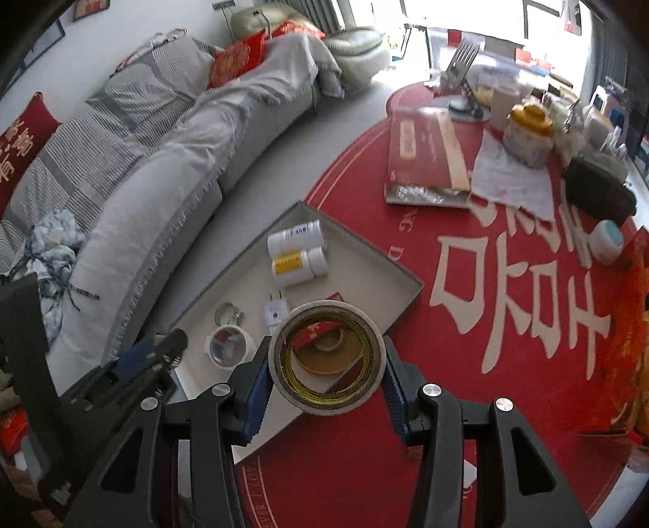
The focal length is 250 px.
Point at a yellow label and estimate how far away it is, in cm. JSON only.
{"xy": [289, 262], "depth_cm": 28.0}
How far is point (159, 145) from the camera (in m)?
0.771
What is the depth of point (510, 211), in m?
0.279
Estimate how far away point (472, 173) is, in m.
0.322
